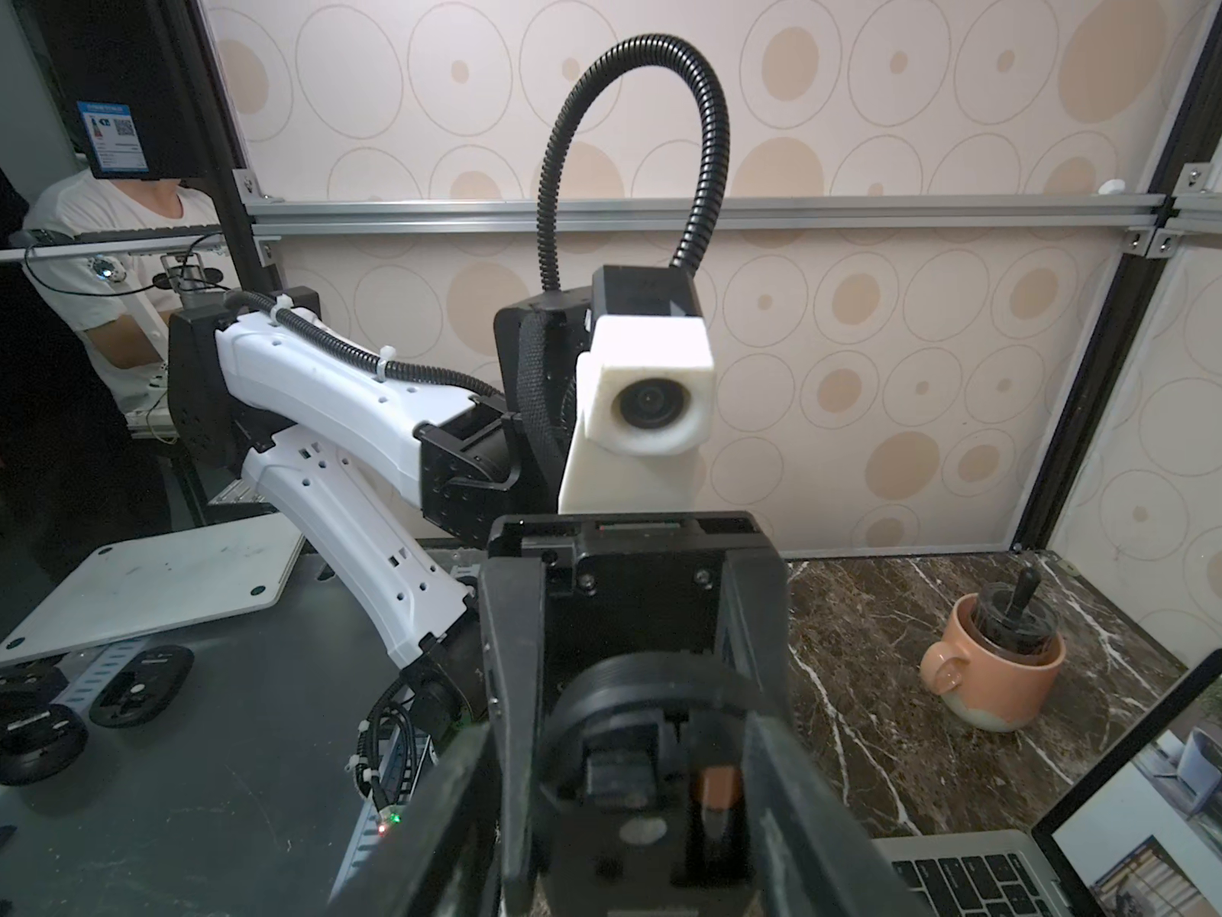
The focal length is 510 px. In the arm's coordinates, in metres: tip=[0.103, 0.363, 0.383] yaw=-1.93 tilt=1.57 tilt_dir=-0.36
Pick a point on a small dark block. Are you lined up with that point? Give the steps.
Small dark block: at (615, 774)
Spot straight below the gripper: (622, 782)
Error right in the image ≈ -0.001 m
Error up in the image ≈ 0.002 m
Image right, in the arm's axes = (cos(yaw), sin(yaw)) = (cos(-1.93), sin(-1.93)) = (-0.352, -0.936)
Image up, in the arm's axes = (-sin(yaw), cos(yaw)) = (0.936, -0.352)
Move = error right × image right + error up × image up = -0.001 × (-0.352, -0.936) + 0.002 × (0.936, -0.352) = (0.002, 0.000) m
Goal = tip + move = (0.103, 0.363) + (0.002, 0.000) = (0.105, 0.363) m
Length of the move = √(0.002² + 0.000²) = 0.002 m
Lined up (within 0.02 m)? 0.002 < 0.02, so yes
